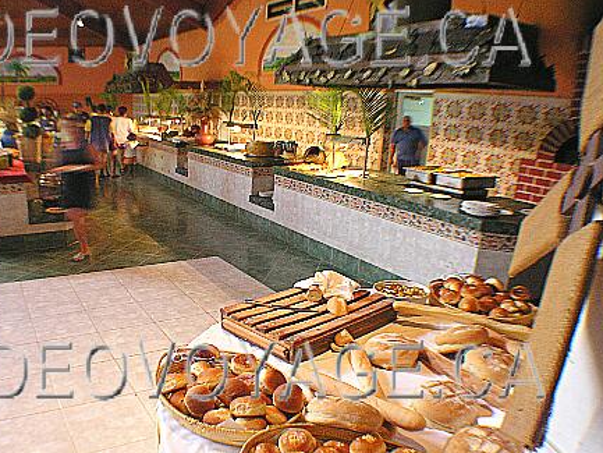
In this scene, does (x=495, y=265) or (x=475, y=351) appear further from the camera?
(x=495, y=265)

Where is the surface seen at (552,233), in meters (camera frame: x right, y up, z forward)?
(0.56, -0.02, 1.24)

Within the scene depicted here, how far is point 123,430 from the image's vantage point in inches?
123

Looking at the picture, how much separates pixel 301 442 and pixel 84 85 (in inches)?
777

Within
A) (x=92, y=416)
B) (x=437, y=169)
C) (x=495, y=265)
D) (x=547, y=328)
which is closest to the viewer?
(x=547, y=328)

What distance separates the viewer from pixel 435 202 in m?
4.98

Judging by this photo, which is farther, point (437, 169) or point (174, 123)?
point (174, 123)

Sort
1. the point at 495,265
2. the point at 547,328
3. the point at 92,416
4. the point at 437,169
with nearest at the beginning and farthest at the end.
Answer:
the point at 547,328 < the point at 92,416 < the point at 495,265 < the point at 437,169

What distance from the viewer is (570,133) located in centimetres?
558

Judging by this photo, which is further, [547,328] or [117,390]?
[117,390]

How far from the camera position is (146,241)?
7.18 m

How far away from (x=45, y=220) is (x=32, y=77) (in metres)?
13.0

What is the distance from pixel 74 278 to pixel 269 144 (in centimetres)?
386

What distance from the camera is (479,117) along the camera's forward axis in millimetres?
6404

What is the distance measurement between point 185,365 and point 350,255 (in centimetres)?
456

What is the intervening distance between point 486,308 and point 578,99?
4.05m

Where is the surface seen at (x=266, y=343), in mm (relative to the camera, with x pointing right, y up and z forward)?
(-126, -414, 1846)

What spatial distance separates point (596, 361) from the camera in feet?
3.89

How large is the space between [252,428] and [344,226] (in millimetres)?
4858

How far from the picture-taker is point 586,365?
121cm

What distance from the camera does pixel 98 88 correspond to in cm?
1869

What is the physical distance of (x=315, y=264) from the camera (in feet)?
21.5

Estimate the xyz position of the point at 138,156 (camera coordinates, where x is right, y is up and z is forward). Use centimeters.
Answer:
(-445, 190, 1382)
